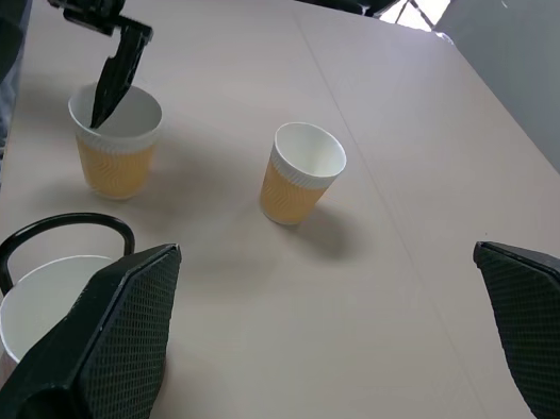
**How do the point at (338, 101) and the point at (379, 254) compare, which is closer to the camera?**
point at (379, 254)

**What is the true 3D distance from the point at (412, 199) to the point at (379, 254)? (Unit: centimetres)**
11.1

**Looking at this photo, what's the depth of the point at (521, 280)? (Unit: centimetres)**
8.3

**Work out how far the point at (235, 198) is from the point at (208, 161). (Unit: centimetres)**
5.5

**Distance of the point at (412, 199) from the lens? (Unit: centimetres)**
51.8

